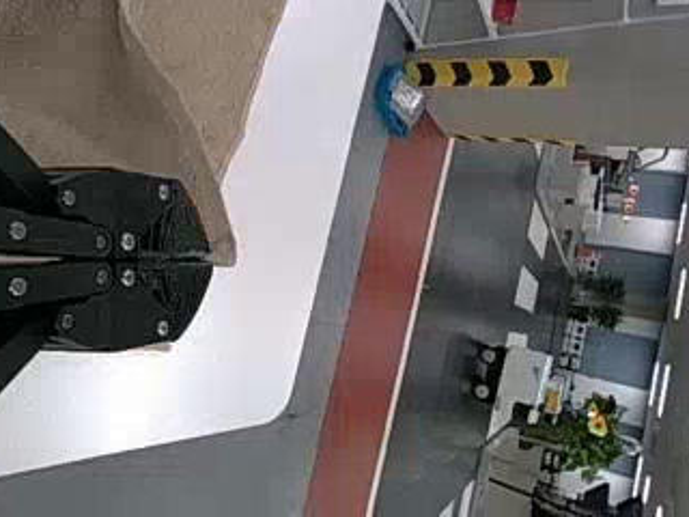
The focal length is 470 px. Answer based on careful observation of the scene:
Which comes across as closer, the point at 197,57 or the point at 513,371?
the point at 197,57

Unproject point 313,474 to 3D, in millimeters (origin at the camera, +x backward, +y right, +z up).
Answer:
(-2295, -151, -1060)

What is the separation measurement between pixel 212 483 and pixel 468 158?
113.24 inches

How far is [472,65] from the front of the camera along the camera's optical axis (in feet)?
7.320

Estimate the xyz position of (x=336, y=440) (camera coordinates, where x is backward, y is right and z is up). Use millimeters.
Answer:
(-2463, -37, -957)

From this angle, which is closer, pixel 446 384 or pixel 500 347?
pixel 446 384

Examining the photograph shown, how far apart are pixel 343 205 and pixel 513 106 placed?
110.1 centimetres

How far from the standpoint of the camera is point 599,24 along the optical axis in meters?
1.906

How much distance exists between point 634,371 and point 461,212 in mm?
12549

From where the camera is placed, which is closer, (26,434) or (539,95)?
(26,434)

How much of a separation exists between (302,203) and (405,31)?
83.68 inches

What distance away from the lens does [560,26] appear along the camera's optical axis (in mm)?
2067

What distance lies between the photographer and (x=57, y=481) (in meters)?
1.188

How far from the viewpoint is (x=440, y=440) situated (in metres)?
4.254

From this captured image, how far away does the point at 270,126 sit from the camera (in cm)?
48.3

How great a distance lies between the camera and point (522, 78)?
7.006ft

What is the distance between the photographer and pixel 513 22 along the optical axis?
215.8cm

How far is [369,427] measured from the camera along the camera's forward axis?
2.797 meters

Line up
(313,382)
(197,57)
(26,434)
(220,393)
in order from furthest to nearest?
(313,382), (220,393), (197,57), (26,434)

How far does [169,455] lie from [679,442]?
373.01 inches

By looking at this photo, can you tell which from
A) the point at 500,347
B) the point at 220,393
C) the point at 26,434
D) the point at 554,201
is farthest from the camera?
the point at 554,201

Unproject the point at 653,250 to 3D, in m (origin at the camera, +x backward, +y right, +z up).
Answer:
(-12.872, 8.839, 0.218)

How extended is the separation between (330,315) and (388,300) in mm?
639
